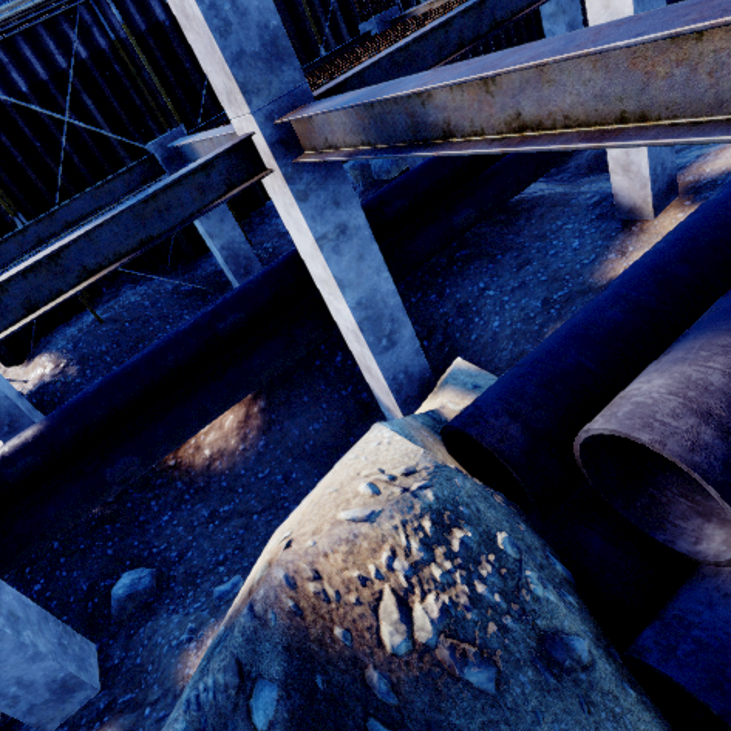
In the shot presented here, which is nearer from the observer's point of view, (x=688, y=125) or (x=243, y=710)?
(x=688, y=125)

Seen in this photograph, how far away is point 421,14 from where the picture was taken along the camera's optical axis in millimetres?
8510

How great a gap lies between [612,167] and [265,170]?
569 centimetres

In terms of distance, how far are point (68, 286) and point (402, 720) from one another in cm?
391

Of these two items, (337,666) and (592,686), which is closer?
(337,666)

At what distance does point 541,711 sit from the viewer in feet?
8.13

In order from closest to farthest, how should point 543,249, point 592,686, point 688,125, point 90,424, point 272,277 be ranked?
point 688,125 → point 592,686 → point 90,424 → point 272,277 → point 543,249

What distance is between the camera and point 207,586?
265 inches

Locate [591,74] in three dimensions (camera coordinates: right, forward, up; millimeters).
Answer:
(910, 2040, 1187)

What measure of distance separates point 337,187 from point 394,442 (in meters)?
2.77

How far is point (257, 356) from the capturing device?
7145 millimetres

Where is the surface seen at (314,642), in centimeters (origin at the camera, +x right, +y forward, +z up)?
(-22, 211, -116)

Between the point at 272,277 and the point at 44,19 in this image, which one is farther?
the point at 44,19

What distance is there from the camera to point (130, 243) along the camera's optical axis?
4.16m

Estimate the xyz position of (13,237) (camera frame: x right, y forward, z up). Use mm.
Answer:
(-5756, 7613, 2096)

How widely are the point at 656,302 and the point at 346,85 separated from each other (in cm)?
339

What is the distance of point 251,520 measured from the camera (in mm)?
7584

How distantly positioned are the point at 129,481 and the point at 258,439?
7.53 feet

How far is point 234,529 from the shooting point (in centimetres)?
755

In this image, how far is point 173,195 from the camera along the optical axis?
422 cm

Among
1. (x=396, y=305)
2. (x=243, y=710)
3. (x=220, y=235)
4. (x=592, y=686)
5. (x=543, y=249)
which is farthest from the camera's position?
(x=220, y=235)

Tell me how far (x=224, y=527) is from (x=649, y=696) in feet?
19.5

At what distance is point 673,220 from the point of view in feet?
24.5
